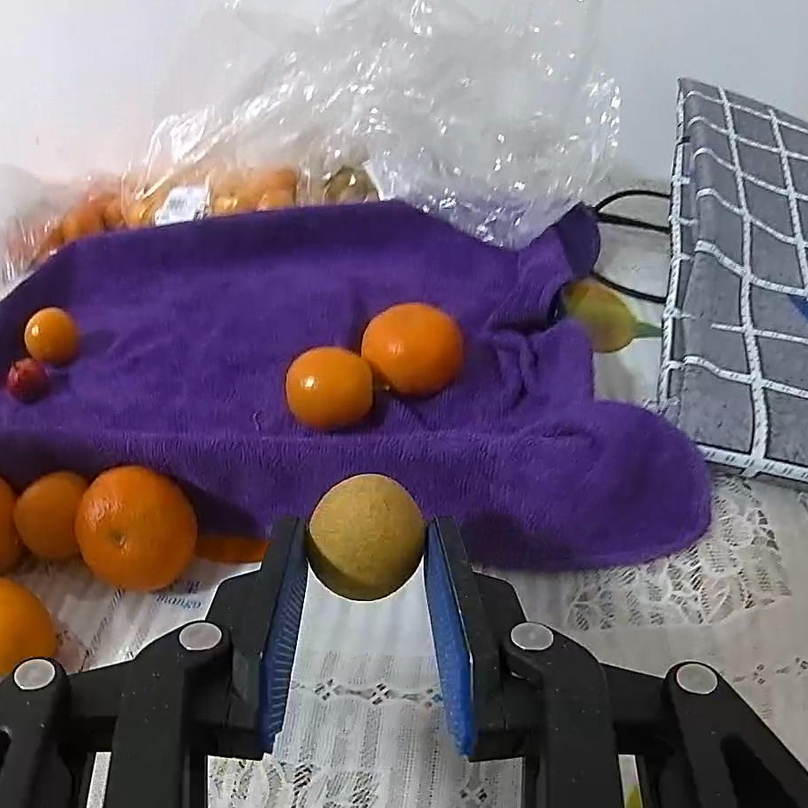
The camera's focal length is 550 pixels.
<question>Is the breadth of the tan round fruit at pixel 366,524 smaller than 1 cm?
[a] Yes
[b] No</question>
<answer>b</answer>
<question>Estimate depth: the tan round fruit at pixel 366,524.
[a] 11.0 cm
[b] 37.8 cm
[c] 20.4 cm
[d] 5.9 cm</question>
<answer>a</answer>
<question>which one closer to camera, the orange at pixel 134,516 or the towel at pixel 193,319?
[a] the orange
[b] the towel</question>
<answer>a</answer>
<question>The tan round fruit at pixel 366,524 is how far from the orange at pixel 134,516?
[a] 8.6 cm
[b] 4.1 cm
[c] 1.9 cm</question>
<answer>a</answer>
